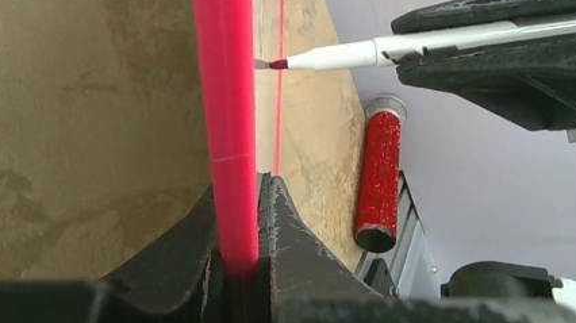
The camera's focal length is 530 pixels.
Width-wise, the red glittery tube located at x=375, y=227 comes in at 38 millimetres.
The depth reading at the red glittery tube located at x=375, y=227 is 502 millimetres.
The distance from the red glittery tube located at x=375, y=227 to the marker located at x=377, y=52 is 360 millimetres.
